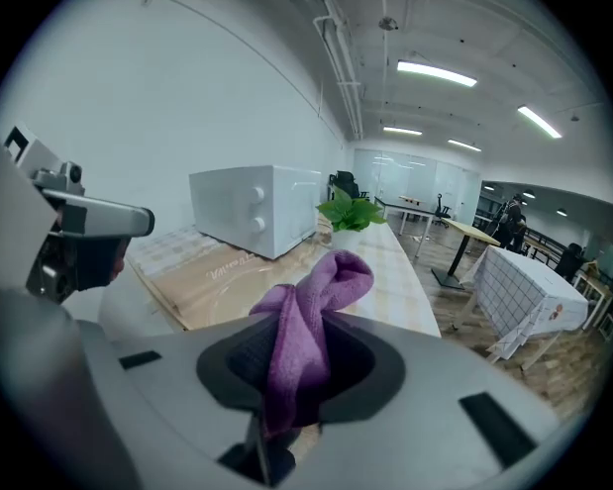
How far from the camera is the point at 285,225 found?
1.343 ft

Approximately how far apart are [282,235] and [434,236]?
4.443m

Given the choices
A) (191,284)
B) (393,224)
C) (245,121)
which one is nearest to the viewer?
(191,284)

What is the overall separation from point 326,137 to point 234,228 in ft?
10.289

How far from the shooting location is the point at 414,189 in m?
4.330

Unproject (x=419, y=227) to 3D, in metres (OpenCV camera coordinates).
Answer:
(3.353, -0.502, 3.842)

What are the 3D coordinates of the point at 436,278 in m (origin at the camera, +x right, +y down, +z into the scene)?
(1.709, 0.456, 1.609)

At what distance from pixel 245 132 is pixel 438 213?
579.7cm

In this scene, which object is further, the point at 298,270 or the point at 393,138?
the point at 393,138

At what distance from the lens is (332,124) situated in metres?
2.790

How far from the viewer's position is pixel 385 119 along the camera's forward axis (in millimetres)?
3622

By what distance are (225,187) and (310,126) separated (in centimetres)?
225.3

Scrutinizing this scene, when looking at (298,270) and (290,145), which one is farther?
(290,145)

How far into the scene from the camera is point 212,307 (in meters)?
0.247

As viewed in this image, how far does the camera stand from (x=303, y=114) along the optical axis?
1.645 metres

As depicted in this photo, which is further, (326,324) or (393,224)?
(393,224)

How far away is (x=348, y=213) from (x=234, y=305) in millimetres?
371

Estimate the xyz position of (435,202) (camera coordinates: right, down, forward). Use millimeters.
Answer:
(4396, -1405, 4096)

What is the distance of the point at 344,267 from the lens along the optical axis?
12.3 centimetres

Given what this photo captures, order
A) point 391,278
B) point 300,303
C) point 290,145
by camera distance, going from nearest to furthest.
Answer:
point 300,303
point 391,278
point 290,145

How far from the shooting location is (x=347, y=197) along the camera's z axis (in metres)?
0.412

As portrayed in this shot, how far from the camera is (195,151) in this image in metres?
0.650

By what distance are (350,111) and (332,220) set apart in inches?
156.56
